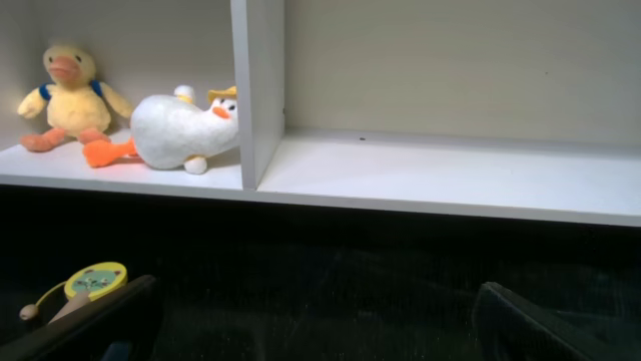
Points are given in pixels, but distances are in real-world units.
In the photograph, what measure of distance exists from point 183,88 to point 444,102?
313mm

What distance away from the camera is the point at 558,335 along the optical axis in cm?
6.6

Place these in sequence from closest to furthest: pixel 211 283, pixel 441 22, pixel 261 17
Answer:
1. pixel 261 17
2. pixel 211 283
3. pixel 441 22

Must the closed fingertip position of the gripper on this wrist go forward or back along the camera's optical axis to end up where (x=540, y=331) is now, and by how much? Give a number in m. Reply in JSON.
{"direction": "back", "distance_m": 0.029}

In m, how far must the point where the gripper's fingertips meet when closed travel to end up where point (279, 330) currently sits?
0.206

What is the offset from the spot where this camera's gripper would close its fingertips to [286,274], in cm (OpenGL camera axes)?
(-3.3, -6.2, -23.8)

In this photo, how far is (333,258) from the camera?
359 millimetres

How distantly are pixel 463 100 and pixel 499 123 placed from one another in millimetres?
59

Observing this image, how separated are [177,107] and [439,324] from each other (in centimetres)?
31.3

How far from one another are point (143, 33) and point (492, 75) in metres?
0.428

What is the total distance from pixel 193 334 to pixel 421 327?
0.639 ft

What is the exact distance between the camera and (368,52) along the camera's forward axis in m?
0.403

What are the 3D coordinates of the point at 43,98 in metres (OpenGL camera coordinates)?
(-0.326, 0.101, -0.386)

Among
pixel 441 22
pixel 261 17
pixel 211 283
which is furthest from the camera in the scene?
pixel 441 22

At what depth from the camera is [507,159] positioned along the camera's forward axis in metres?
0.384

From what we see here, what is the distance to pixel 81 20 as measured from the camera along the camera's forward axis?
39.3cm

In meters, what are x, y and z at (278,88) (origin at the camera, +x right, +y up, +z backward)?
(-0.047, 0.112, -0.387)

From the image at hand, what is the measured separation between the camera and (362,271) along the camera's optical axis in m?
0.343

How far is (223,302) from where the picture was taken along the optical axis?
1.002 ft

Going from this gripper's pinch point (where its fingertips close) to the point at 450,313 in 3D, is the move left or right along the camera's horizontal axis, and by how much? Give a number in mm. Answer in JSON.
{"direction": "right", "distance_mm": 120}

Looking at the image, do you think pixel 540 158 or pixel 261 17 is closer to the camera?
pixel 261 17

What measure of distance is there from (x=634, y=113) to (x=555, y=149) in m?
0.106

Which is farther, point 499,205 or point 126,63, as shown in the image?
point 126,63

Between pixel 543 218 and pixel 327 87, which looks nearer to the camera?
pixel 543 218

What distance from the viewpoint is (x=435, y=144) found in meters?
0.418

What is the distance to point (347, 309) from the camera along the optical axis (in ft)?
0.986

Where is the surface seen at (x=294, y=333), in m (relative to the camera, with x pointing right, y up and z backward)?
(-0.020, -0.127, -0.278)
